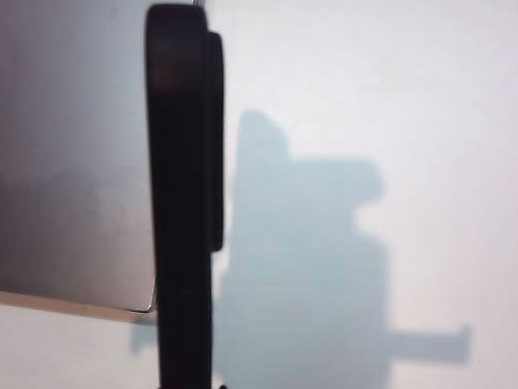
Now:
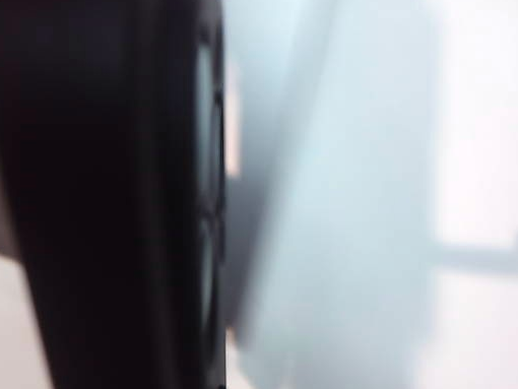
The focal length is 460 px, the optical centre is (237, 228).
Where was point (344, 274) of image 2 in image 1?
[235, 263]
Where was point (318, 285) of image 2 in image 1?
[219, 275]
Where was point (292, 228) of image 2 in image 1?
hidden
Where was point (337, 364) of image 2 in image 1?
[244, 335]
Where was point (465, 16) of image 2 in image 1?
[269, 84]
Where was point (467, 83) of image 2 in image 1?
[281, 121]
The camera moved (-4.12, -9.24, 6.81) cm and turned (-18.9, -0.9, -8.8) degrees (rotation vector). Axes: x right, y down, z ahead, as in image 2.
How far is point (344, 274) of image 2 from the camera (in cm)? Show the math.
In image 1: (235, 263)
Lens distortion: small
With the camera's turn undone = (235, 263) rotated by (18.9, 0.9, 8.8) degrees = (249, 109)
Parallax in y = 109 - 274 = -165 px
Pixels from centre = 109 - 228 = -119 px
Depth = (focal length * move down - pixels from centre * move ahead) / parallax = (460 * (-9.24) - (-119) * 6.81) / (-165) = (-4250.4 - (-810.39)) / (-165) = -3440.01 / (-165) = 20.8 cm
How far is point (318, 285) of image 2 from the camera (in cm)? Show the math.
In image 1: (219, 275)
Lens distortion: small
With the camera's turn undone = (219, 275) rotated by (18.9, 0.9, 8.8) degrees = (231, 119)
Parallax in y = 119 - 285 = -166 px
Pixels from centre = 119 - 228 = -109 px
Depth = (focal length * move down - pixels from centre * move ahead) / parallax = (460 * (-9.24) - (-109) * 6.81) / (-166) = (-4250.4 - (-742.29)) / (-166) = -3508.11 / (-166) = 21.1 cm
